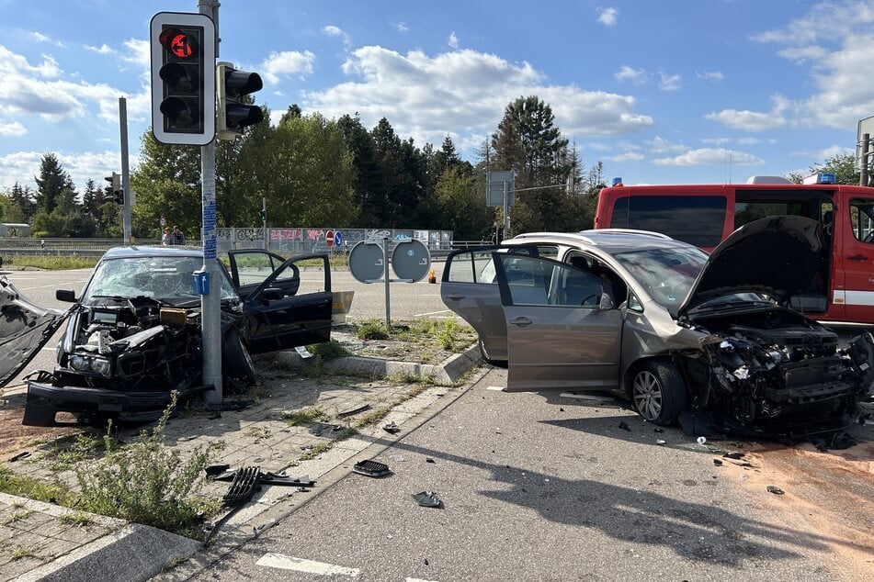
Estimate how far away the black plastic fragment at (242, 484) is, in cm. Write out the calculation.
Endpoints: (253, 466), (233, 508)
Real size ≈ 31.6 cm
Apparent size = √((253 − 233)² + (508 − 466)²) = 47 px
Focal length ≈ 590 px
Depth = focal length × real size ÷ apparent size = 590 × 31.6 ÷ 47 = 396.7 cm
